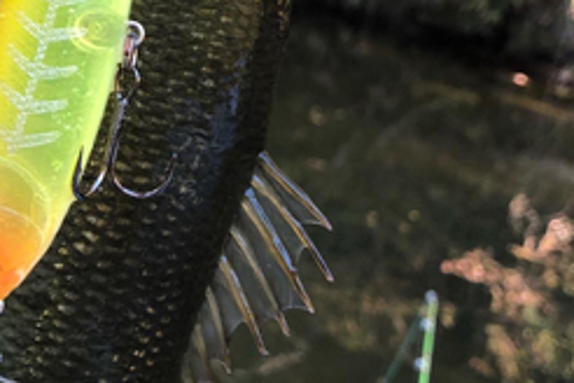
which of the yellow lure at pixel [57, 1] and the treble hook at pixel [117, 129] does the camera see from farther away That's the treble hook.
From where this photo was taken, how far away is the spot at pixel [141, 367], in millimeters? 310 mm from the camera.
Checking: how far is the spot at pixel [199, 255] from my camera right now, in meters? I'd say 0.305 m.
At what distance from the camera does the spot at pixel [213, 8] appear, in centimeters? 29.1 cm.
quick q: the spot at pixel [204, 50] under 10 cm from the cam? no
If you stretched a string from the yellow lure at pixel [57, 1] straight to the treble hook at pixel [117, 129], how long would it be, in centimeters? My estimate is 5.0 cm.
